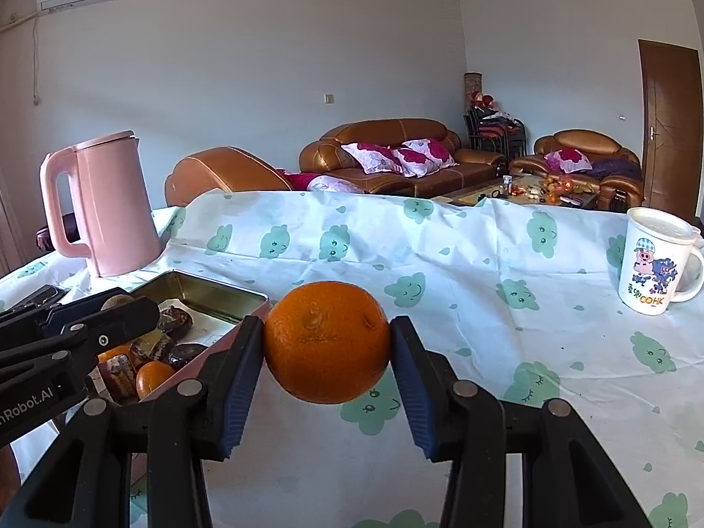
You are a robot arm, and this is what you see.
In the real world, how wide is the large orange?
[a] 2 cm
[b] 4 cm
b
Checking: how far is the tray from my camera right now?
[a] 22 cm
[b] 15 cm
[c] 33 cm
c
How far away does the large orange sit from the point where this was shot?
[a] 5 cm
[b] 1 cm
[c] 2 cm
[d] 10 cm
d
